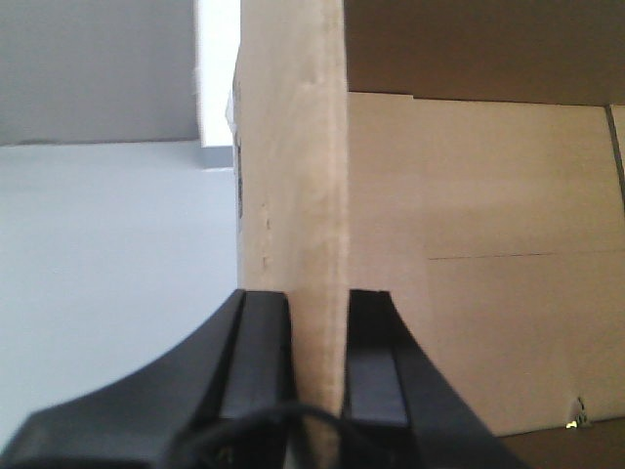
From where this photo was taken, how far away is the spot at pixel (383, 189)? Answer: 36.6 centimetres
How far is the spot at pixel (358, 237) from me, looking through this camera? Answer: 35.6 centimetres
Which is the far one, the spot at pixel (549, 29) or the spot at pixel (588, 85)? Answer: the spot at pixel (588, 85)
Would the spot at pixel (472, 394) be more than 20 centimetres from the camera in this shot? Return a boolean. Answer: true
